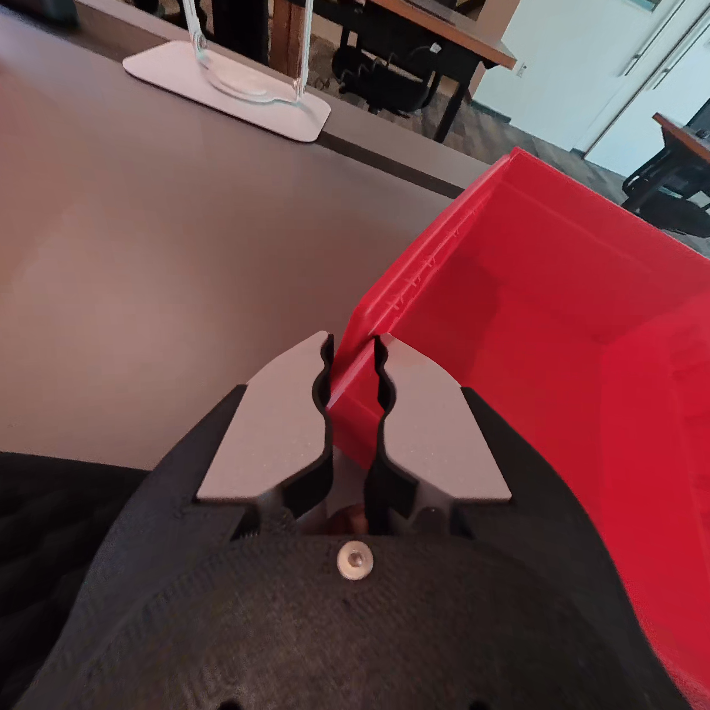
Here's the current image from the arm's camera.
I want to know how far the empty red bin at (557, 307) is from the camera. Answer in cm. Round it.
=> Somewhere near 31 centimetres.
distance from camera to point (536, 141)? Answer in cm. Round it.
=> Its depth is about 369 centimetres.
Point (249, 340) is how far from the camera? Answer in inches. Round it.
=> Somewhere near 8 inches.
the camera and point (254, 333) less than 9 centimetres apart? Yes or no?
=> No.
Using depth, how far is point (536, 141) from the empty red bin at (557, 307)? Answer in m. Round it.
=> My estimate is 4.72 metres.
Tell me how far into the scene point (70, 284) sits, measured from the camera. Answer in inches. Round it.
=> About 7 inches from the camera.
